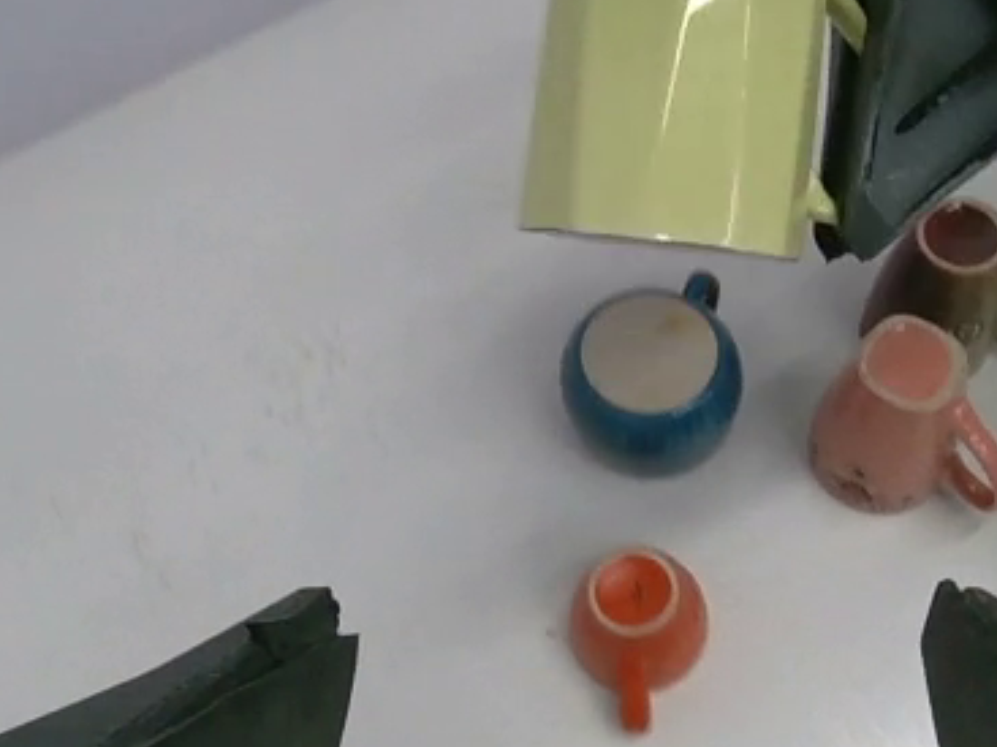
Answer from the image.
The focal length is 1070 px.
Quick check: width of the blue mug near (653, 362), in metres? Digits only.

0.08

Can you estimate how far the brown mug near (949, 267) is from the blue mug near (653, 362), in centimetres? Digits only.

14

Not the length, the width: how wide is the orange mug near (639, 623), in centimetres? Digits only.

6

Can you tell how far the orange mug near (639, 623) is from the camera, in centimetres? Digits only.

44

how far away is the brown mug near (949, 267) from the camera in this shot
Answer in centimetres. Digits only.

46

